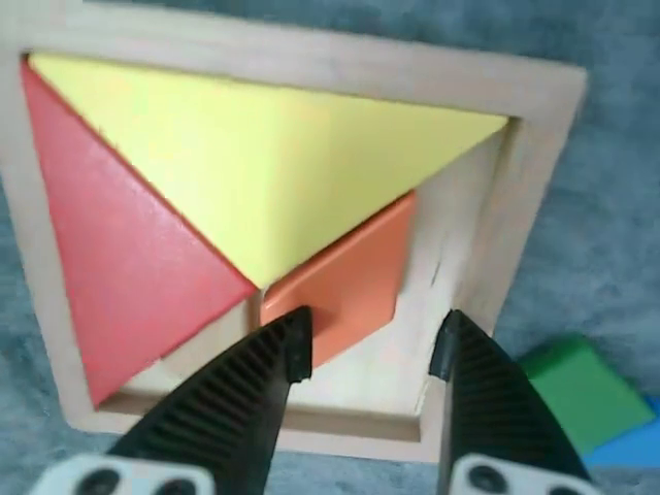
The depth of the large yellow triangle located at (267,154) is 10.5 cm.
The orange square located at (351,278) lies at roughly 12.1 cm from the camera.
In this image, the depth of the red triangle located at (114,258) is roughly 11.9 cm.
